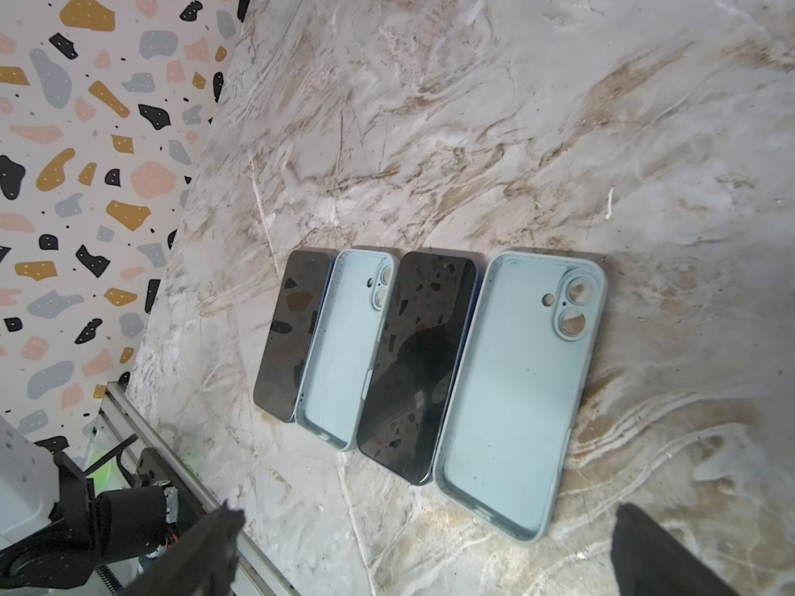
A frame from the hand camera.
am i left of the phone case near (525, 359)
Return a boolean.
true

In the direction the gripper is pointing, how far off is the black phone near (431, 309)?
7.1 inches

Left/right offset of the black phone near (431, 309) with respect to the end effector?
right: 0.3 inches

How deep is the phone case near (525, 359) relative to the fingertips, in the gripper's pointing direction?
5.2 inches

